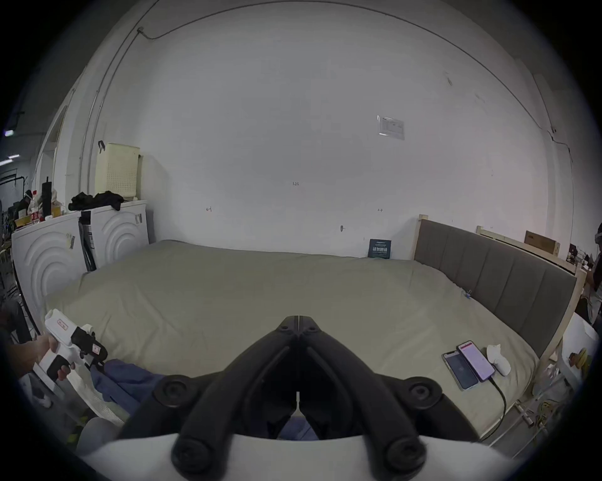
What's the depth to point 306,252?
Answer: Approx. 1257 mm.
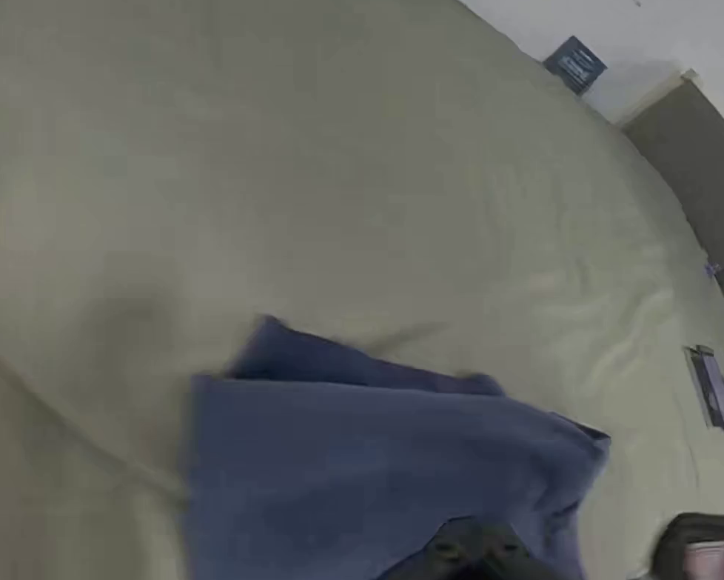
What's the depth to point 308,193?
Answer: Approx. 278 mm.
